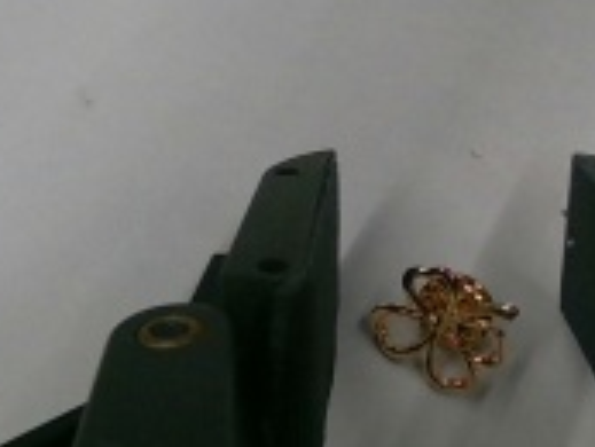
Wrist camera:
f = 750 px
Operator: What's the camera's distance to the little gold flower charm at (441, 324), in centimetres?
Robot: Somewhere near 10.5 cm.
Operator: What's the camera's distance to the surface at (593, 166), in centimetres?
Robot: Somewhere near 8.8 cm.
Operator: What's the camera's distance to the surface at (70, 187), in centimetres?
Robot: Somewhere near 12.0 cm.
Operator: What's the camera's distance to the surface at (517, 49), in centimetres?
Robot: Somewhere near 12.9 cm.
